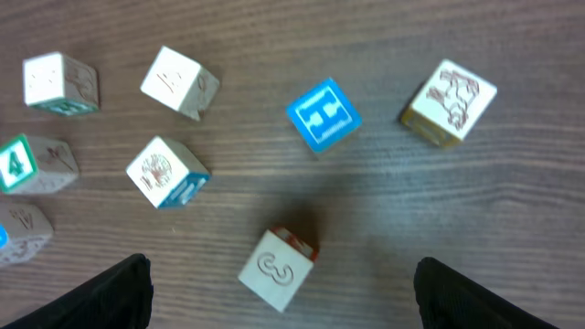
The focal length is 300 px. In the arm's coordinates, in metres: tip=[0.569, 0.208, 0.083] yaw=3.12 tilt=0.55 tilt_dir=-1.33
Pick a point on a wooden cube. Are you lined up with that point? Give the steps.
Wooden cube: pixel (279, 265)
Where the gripper would land: (313, 234)
Offset right in the image ≈ -0.015 m
Offset up in the image ≈ -0.011 m
Image right, in the arm's axes = (cos(yaw), sin(yaw)) = (cos(3.12), sin(3.12)) = (-1.000, 0.022)
Image up, in the arm's axes = (-sin(yaw), cos(yaw)) = (-0.022, -1.000)
Move = offset right × image right + offset up × image up = -0.015 × (-1.000, 0.022) + (-0.011) × (-0.022, -1.000) = (0.015, 0.011) m
Goal = tip + move = (0.569, 0.208) + (0.015, 0.011) = (0.584, 0.219) m
Length of the move = √(0.015² + 0.011²) = 0.019 m
Lined up (within 0.02 m)? 0.019 < 0.02, so yes
